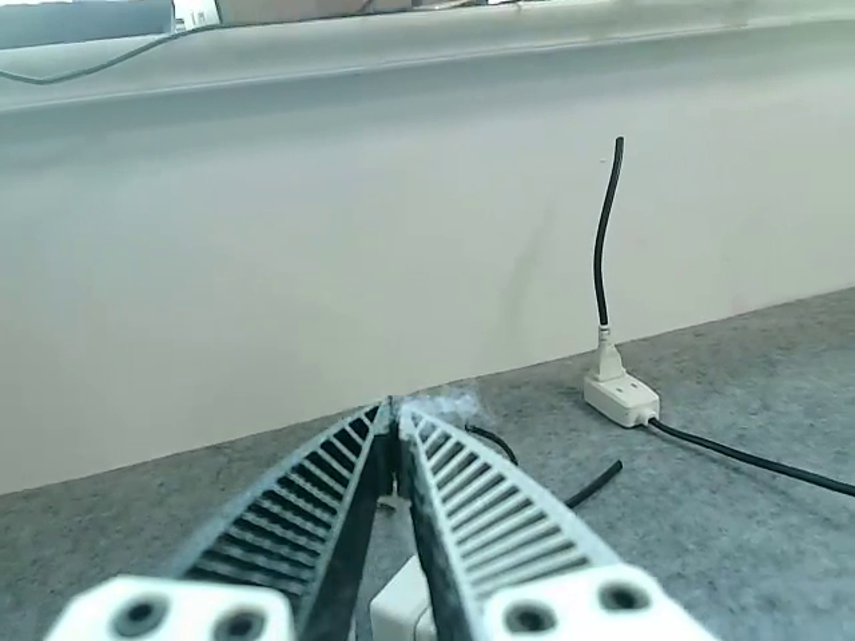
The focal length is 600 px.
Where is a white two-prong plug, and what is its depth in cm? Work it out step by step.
Position in the image: (612, 393)
Edges: (586, 402), (626, 373)
Span in the image = sqrt((626 - 586)**2 + (402 - 373)**2) = 49 px
Real span ~ 3.6 cm
Depth = focal length * real span / span in the image = 600 * 3.6 / 49 = 44.1 cm
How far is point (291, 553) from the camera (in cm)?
8.9
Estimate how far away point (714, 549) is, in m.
0.293
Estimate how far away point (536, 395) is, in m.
0.479
